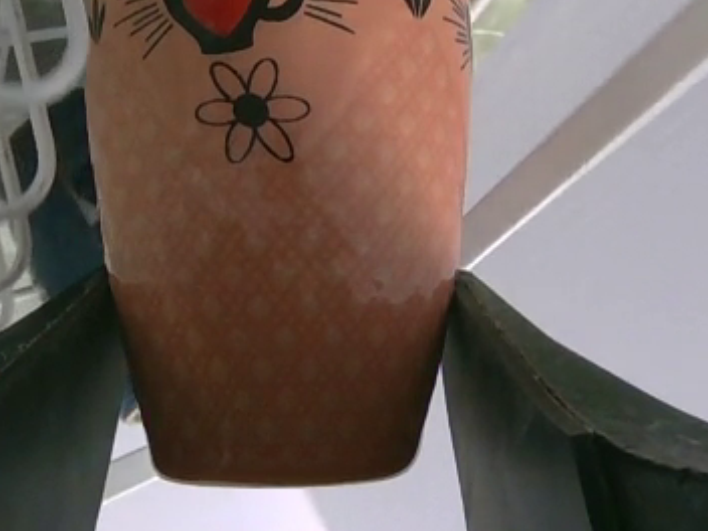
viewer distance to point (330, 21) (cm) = 11
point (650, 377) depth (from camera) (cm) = 39
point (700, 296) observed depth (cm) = 35
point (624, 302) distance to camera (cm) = 38
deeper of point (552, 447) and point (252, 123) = point (252, 123)
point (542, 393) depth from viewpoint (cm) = 9
